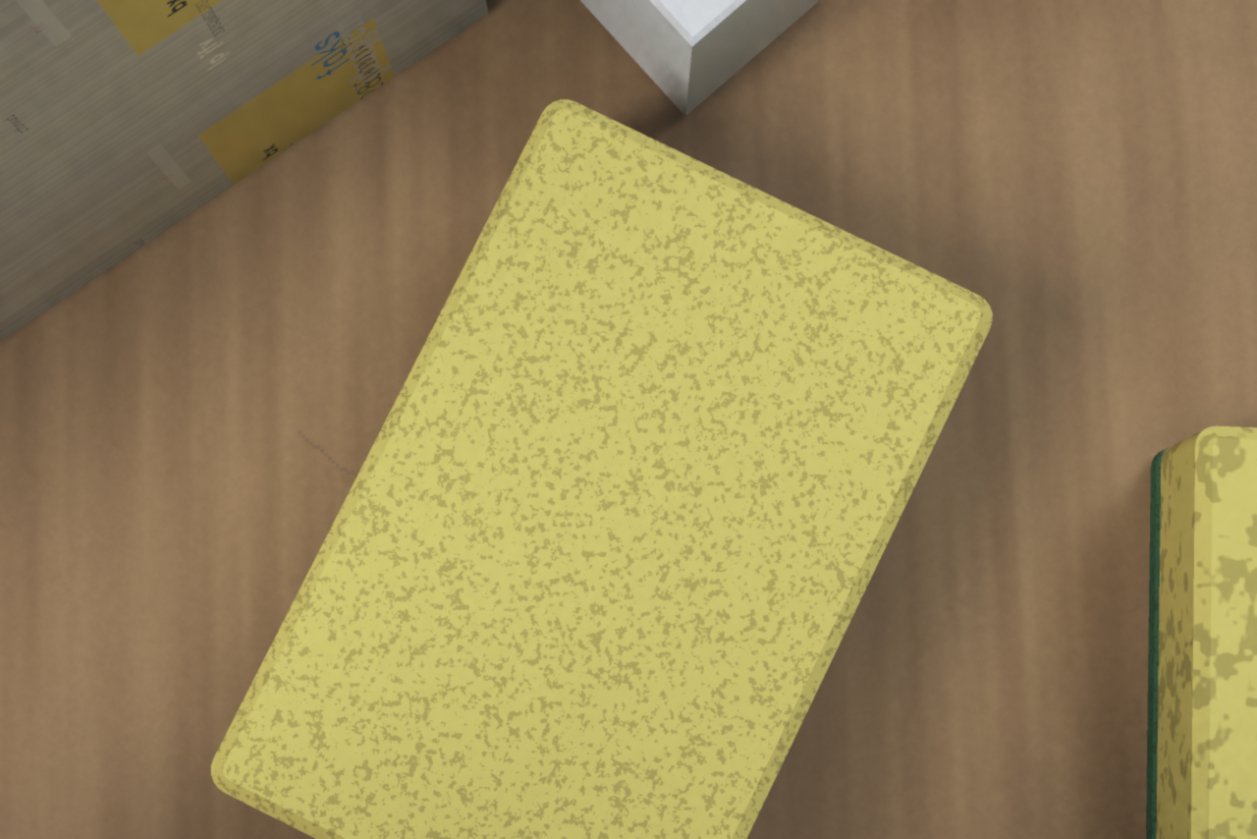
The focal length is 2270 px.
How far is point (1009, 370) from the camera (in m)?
0.358
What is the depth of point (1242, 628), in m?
0.322
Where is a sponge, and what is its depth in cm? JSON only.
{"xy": [607, 514], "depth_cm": 31.6}
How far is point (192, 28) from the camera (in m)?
0.294
